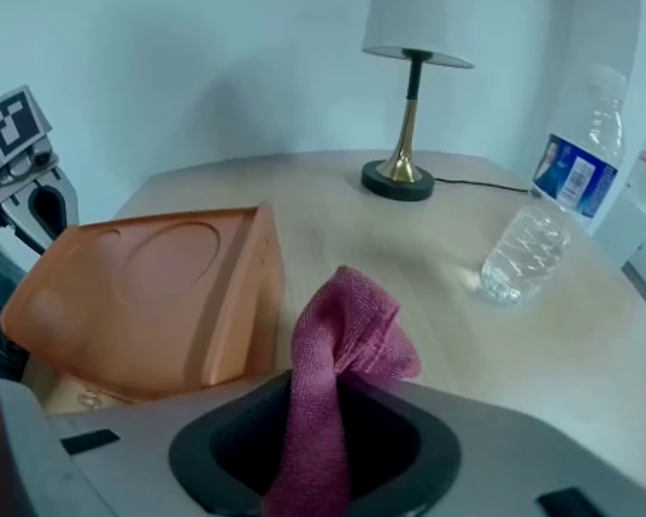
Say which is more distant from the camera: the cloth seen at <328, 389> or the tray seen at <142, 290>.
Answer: the tray
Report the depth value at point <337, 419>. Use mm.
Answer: 75 mm
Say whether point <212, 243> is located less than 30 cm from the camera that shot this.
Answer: yes
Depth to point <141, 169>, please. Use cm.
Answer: 43.5 cm
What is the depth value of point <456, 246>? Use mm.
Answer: 250 mm
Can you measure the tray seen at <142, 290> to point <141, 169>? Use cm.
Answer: 54.4 cm
